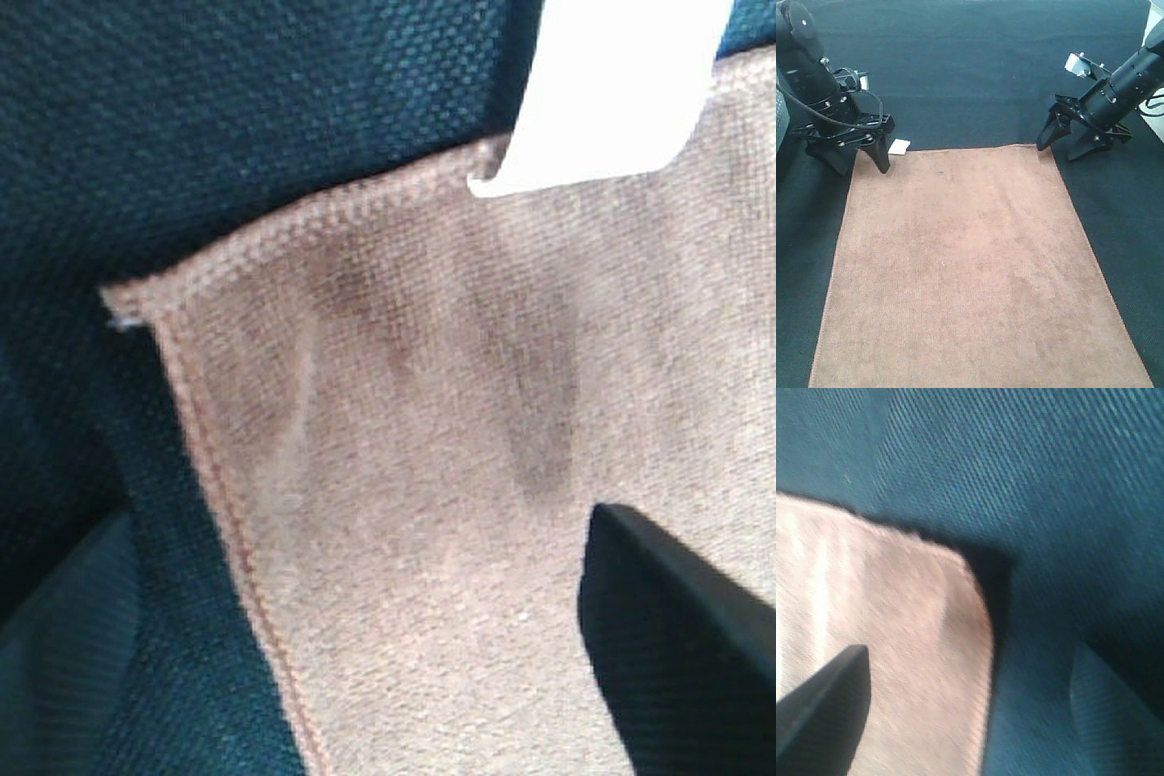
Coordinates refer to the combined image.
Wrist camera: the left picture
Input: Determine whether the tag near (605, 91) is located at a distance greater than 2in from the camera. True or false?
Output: True
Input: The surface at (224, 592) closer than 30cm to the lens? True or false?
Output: True
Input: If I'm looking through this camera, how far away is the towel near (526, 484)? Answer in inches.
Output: It's about 5in away.
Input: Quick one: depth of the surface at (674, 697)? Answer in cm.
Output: Around 9cm.
